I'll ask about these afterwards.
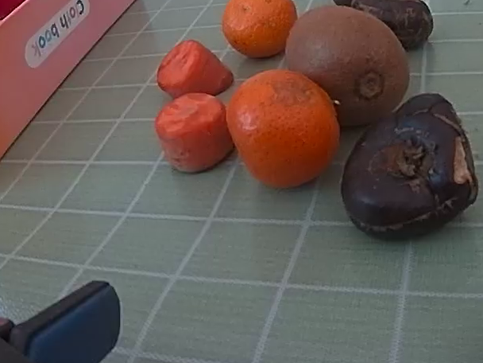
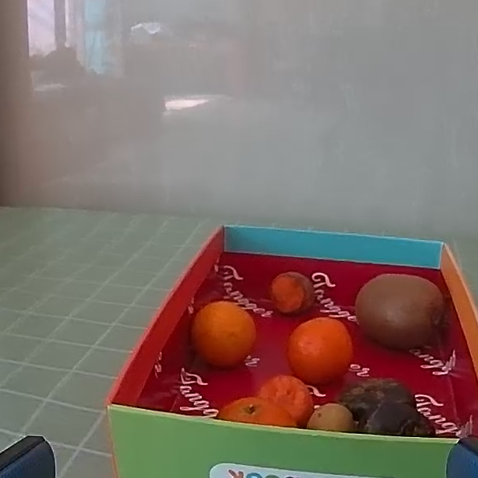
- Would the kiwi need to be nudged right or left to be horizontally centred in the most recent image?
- Left
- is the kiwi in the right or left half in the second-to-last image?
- Right
